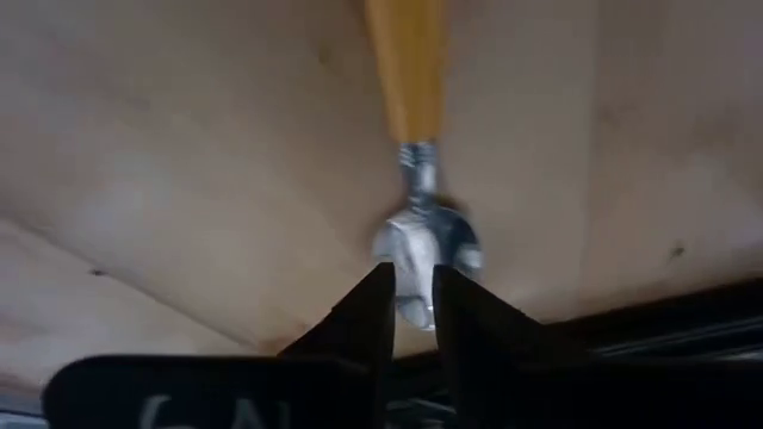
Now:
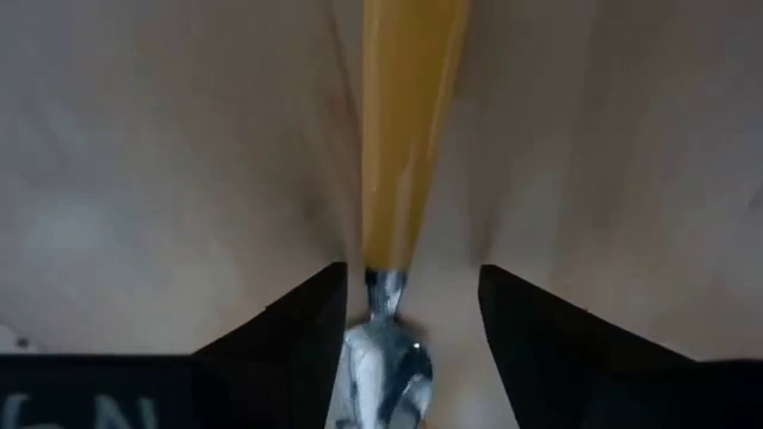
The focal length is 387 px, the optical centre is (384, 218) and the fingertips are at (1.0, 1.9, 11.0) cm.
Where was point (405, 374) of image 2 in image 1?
[454, 243]
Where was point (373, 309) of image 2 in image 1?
[411, 190]
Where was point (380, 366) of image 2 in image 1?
[431, 242]
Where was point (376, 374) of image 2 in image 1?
[428, 251]
